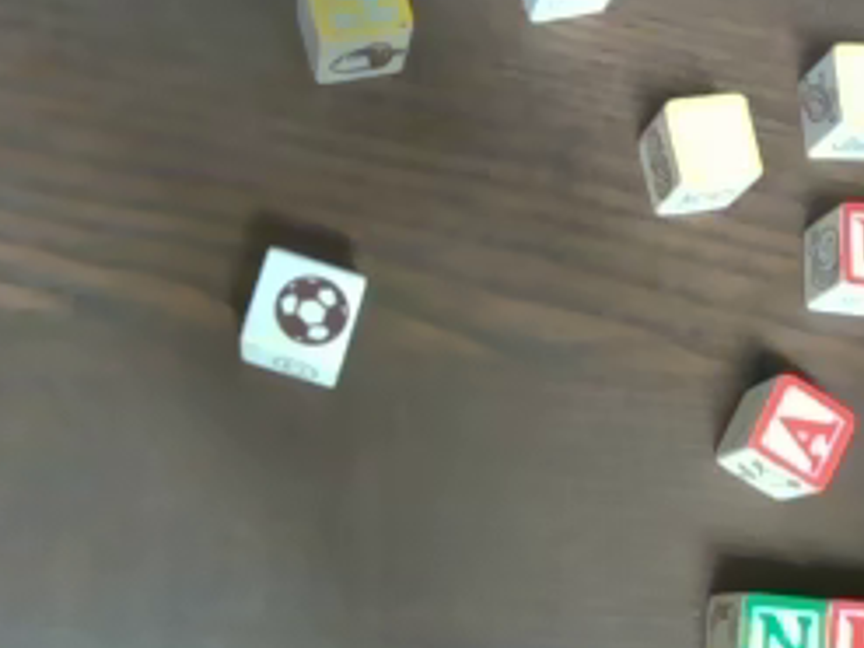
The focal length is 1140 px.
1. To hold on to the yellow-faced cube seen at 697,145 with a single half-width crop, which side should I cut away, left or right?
Left.
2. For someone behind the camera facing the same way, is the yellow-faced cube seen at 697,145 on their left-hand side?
No.
